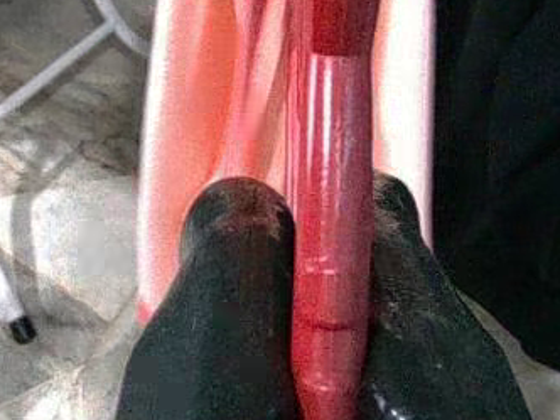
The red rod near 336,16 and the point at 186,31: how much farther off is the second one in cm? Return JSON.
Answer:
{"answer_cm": 8.9}
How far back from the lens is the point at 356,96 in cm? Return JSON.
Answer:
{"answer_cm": 6.1}
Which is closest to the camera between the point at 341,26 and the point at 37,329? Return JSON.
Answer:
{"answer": "point at 341,26"}
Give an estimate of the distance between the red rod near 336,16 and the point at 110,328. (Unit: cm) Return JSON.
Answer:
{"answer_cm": 84.3}
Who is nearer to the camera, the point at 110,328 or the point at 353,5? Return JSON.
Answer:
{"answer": "point at 353,5"}
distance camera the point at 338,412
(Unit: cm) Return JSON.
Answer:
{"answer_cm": 6.1}
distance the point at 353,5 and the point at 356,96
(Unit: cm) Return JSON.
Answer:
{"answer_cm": 0.8}
